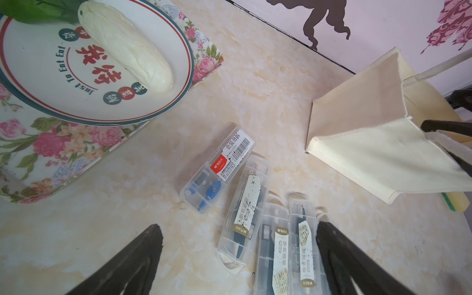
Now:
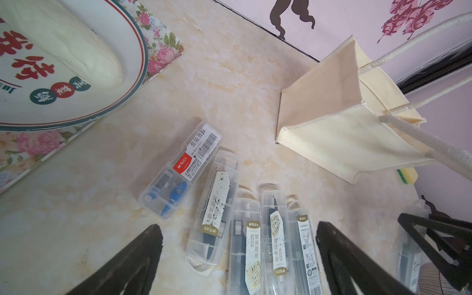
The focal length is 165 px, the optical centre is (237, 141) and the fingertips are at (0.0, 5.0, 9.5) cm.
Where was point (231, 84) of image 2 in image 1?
[264, 93]
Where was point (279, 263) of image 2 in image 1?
[307, 275]
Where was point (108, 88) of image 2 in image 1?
[161, 93]
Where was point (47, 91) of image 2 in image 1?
[115, 94]
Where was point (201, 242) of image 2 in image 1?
[232, 240]
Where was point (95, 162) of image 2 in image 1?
[146, 156]
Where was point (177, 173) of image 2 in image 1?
[213, 172]
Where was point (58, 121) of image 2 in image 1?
[121, 119]
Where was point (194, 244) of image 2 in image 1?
[225, 242]
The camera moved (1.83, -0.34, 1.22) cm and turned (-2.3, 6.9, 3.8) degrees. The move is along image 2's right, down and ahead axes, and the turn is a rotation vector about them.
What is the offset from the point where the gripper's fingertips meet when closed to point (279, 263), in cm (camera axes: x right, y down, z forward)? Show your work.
In image 1: (307, 275)
Lens distortion: small, but non-square pixels can throw off triangulation
Estimated depth ≈ 21.9 cm
Right of the camera ≈ 5.6 cm
Down from the camera ≈ 15.2 cm
From the fingertips = (right, down, depth) − fingertips = (5.6, 15.2, 21.9) − (0.0, 5.0, 9.5) = (5.6, 10.2, 12.4) cm
Between the fingers? no
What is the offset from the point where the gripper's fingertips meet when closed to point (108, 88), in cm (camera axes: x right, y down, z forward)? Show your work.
In image 1: (161, 93)
Lens distortion: small
With the camera's turn undone = (161, 93) rotated by (2.3, -6.9, -3.8) degrees = (131, 88)
Shift in x = 131 − 108 = 23 px
Pixels from centre = 131 − 237 = -106 px
Depth = (focal length × move right − pixels from centre × move ahead) / shift = (165 × 1.83 − (-106) × 1.22) / 23 = (301.95 − (-129.32)) / 23 = 431.27 / 23 = 18.8 cm
Right of the camera ≈ -14.7 cm
Down from the camera ≈ -5.6 cm
From the fingertips = (right, down, depth) − fingertips = (-14.7, -5.6, 18.8) − (0.0, 5.0, 9.5) = (-14.7, -10.6, 9.3) cm
Between the fingers? no
